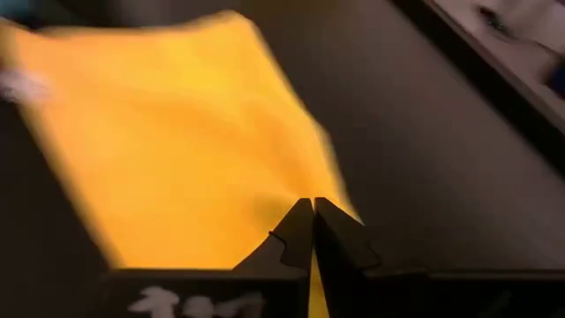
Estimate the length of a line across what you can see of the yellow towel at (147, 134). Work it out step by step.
True size ≈ 18.7 cm
Edge pixels: (58, 175), (281, 75)
Size in pixels = √((281 - 58)² + (175 - 75)²) = 244 px
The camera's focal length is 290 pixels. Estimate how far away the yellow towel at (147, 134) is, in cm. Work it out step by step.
Depth = focal length × true size / size in pixels = 290 × 18.7 / 244 = 22.2 cm
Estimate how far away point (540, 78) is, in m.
1.82
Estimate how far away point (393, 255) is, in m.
0.06
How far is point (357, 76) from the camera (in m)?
0.29
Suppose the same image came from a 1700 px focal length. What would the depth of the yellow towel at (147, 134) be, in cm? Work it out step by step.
Depth = focal length × true size / size in pixels = 1700 × 18.7 / 244 = 130.3 cm
